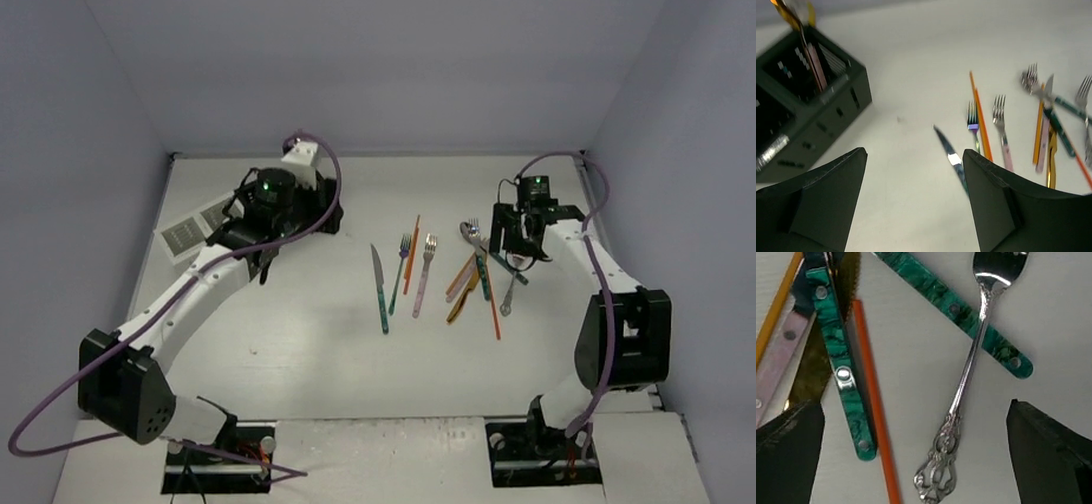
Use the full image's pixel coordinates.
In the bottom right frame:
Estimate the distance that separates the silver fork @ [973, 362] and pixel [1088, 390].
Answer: 69 mm.
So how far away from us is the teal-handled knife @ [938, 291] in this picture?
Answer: 220 mm.
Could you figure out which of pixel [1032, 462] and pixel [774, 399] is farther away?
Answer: Pixel [774, 399].
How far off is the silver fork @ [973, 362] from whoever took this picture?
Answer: 237 mm.
